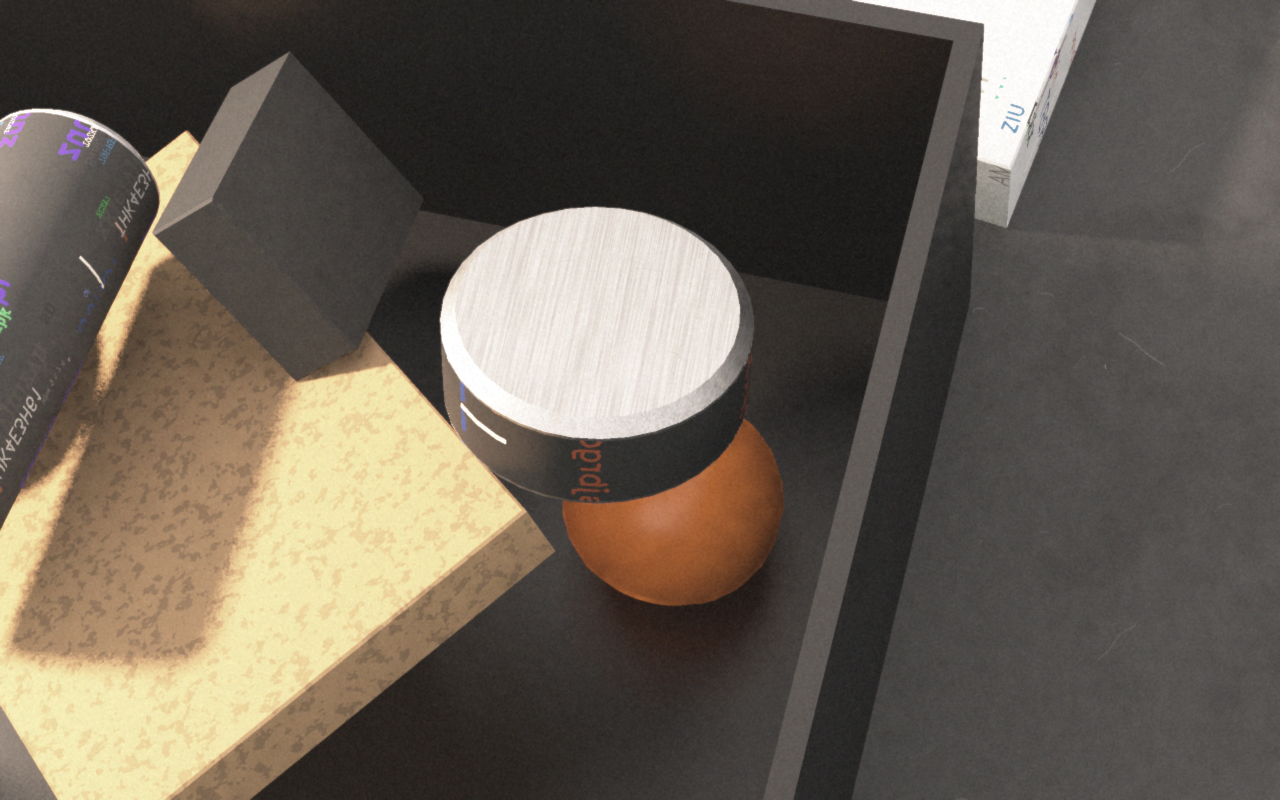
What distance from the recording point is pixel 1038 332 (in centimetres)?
93.5

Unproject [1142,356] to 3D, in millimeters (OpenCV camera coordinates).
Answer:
(164, -14, 929)

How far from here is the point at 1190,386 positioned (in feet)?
3.03

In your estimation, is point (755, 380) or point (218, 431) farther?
point (755, 380)

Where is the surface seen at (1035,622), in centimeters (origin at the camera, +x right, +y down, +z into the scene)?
(12.4, 7.0, 89.3)

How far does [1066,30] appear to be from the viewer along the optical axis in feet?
3.08

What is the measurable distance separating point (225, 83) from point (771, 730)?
27.2 centimetres

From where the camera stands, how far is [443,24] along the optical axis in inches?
33.54

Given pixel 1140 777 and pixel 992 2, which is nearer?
pixel 1140 777

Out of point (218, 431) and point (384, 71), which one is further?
point (384, 71)

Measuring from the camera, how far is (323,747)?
0.89m

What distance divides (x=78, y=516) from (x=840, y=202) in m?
0.25

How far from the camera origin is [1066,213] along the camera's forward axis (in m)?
0.95

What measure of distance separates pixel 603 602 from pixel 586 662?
21 millimetres

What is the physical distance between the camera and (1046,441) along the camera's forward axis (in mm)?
919

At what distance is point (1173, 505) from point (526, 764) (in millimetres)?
221

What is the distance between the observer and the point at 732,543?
2.803 ft
